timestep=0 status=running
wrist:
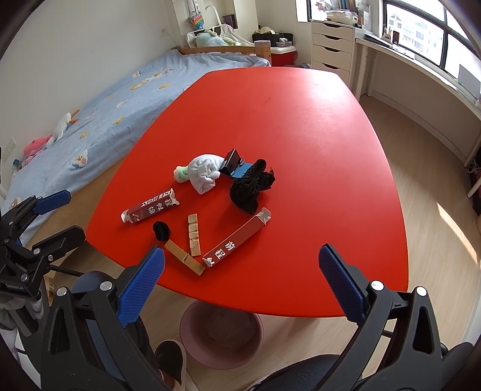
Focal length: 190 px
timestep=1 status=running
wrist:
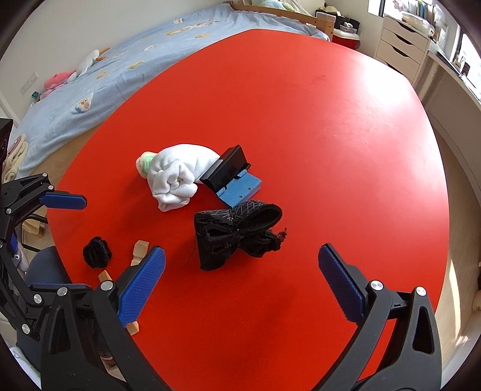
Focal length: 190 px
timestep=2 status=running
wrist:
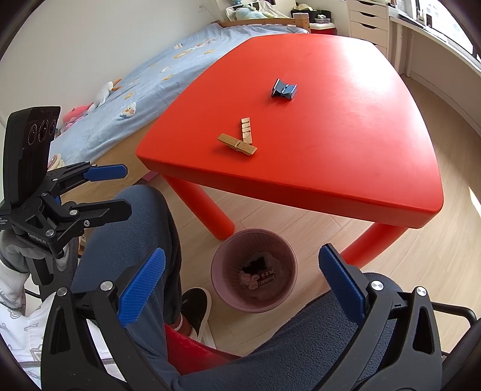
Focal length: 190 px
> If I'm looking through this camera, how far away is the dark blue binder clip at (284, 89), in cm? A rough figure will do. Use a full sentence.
The dark blue binder clip at (284, 89) appears at a camera distance of 27 cm.
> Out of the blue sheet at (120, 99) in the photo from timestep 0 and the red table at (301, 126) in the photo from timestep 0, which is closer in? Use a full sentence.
Between the blue sheet at (120, 99) in the photo from timestep 0 and the red table at (301, 126) in the photo from timestep 0, the one that comes first in depth is the red table.
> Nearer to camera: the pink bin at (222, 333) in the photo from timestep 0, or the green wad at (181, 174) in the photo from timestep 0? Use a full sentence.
From the camera's viewpoint, the closer of the pink bin at (222, 333) in the photo from timestep 0 and the green wad at (181, 174) in the photo from timestep 0 is the green wad.
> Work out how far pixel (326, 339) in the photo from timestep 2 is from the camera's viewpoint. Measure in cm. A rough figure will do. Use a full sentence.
From where the picture was taken, pixel (326, 339) in the photo from timestep 2 is about 12 cm away.
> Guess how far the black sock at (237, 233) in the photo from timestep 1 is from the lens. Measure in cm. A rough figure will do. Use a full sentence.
Along the camera's viewing axis, the black sock at (237, 233) in the photo from timestep 1 is 11 cm out.
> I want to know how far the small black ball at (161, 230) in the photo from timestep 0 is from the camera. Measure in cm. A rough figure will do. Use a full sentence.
The estimated depth of the small black ball at (161, 230) in the photo from timestep 0 from the camera is 21 cm.
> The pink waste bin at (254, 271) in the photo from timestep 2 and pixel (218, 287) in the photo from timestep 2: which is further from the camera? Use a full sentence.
Ranking the pink waste bin at (254, 271) in the photo from timestep 2 and pixel (218, 287) in the photo from timestep 2 by depth, the farther comes out as the pink waste bin at (254, 271) in the photo from timestep 2.
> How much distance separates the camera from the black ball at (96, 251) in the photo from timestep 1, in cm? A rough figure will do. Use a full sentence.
Along the camera's viewing axis, the black ball at (96, 251) in the photo from timestep 1 is 12 cm out.
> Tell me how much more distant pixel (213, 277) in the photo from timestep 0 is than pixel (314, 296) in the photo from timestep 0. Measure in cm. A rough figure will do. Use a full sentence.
Taking pixel (314, 296) in the photo from timestep 0 as the reference, pixel (213, 277) in the photo from timestep 0 is farther away by 3 cm.
